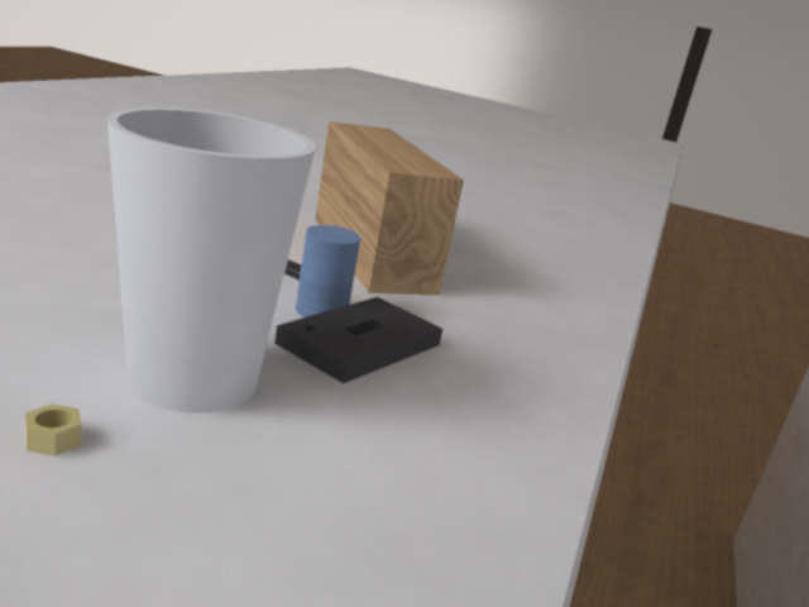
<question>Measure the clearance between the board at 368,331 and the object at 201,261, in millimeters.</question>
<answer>24</answer>
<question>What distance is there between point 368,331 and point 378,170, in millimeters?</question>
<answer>104</answer>
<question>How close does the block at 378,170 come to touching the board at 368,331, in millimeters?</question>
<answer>26</answer>
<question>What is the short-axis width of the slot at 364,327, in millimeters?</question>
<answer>8</answer>
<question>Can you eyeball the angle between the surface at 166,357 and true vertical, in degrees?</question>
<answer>6</answer>
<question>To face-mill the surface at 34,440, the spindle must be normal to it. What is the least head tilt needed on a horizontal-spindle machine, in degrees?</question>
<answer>0</answer>
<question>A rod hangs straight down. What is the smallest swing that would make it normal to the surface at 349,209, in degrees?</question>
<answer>90</answer>
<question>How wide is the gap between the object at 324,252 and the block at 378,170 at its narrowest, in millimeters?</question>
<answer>29</answer>
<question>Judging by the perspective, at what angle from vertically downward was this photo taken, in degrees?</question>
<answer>68</answer>
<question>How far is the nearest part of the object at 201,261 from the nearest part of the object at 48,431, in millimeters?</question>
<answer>27</answer>
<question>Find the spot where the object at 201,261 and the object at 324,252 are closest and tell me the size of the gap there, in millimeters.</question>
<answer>55</answer>
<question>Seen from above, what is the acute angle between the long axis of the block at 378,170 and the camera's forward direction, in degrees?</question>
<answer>24</answer>
